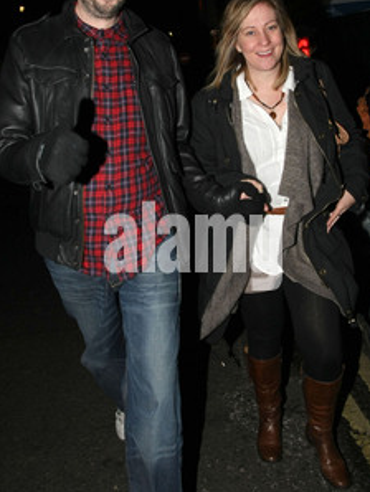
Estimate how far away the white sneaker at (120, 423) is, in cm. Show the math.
Opposite edges: (119, 409), (120, 440)
True size across the view ≈ 19.0 cm
Size in pixels = √((120 - 119)² + (440 - 409)²) = 31 px
Focal length ≈ 530 px
Distance = focal length · true size / size in pixels = 530 · 19.0 / 31 = 324.8 cm
